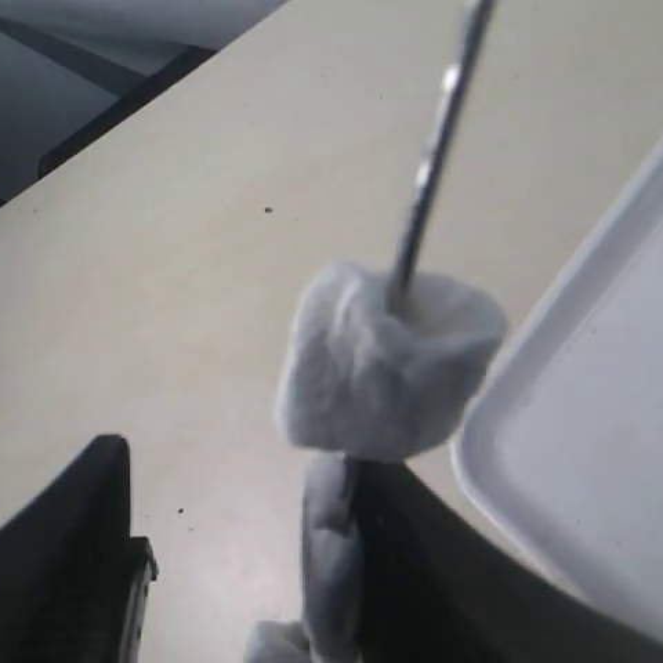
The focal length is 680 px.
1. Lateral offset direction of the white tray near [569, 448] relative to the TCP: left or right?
Right, judging by the image.
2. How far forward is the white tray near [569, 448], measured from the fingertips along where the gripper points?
That'd be 13.4 centimetres.
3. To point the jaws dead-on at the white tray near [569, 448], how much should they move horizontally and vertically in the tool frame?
It's 13.4 centimetres right and 7.9 centimetres down in the gripper's frame.
